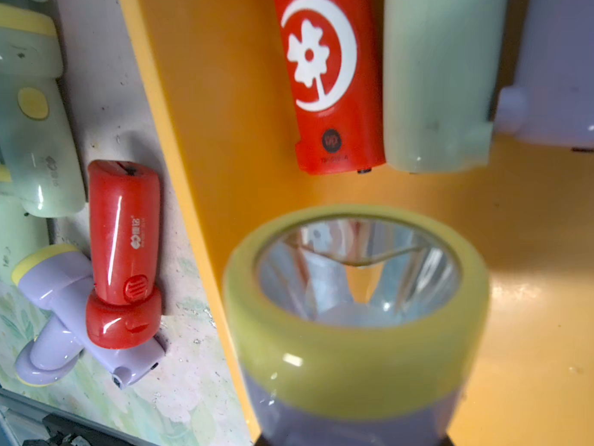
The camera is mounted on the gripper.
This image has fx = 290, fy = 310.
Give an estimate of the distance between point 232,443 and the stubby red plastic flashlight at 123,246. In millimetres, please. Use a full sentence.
The distance separating point 232,443 and the stubby red plastic flashlight at 123,246 is roughly 188 mm.
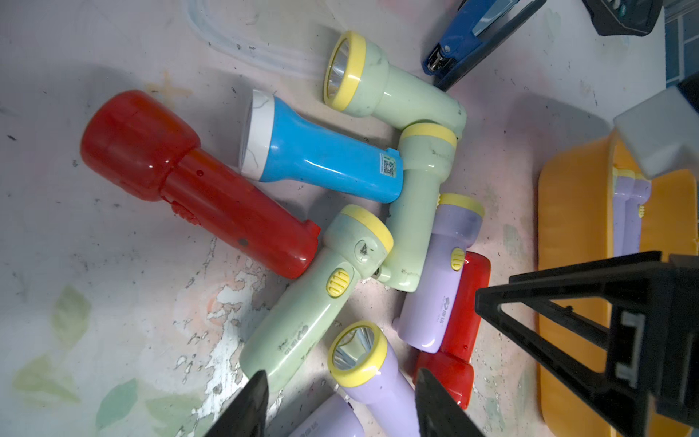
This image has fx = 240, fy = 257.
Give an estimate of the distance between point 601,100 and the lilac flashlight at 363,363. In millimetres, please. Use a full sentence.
The distance separating point 601,100 and the lilac flashlight at 363,363 is roughly 509 mm.
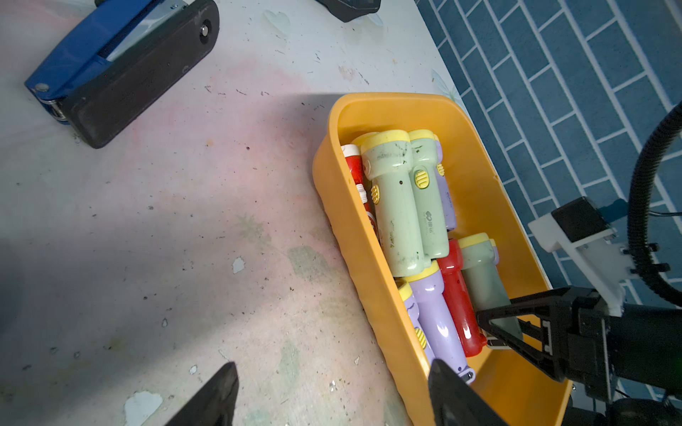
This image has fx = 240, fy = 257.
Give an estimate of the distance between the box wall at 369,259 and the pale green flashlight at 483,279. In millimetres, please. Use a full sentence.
The distance separating the box wall at 369,259 and the pale green flashlight at 483,279 is roughly 173 mm.
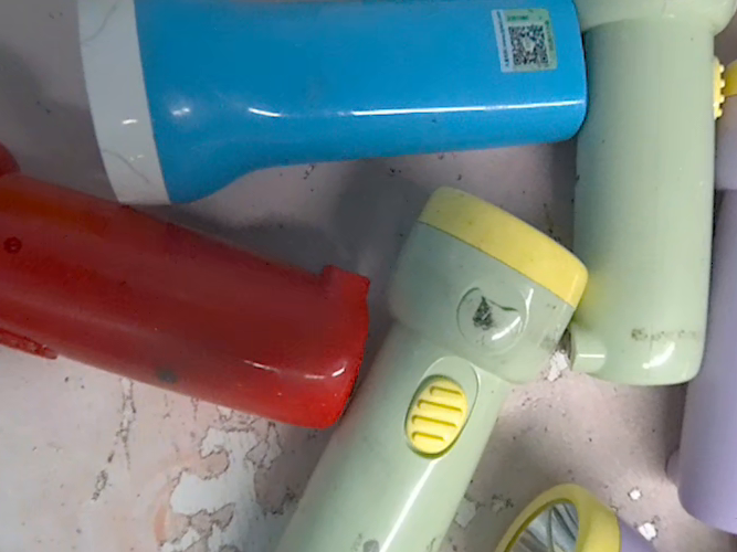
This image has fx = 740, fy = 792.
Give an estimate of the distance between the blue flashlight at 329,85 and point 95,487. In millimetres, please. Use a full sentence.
The distance separating the blue flashlight at 329,85 and point 95,487 is roughly 118 mm.
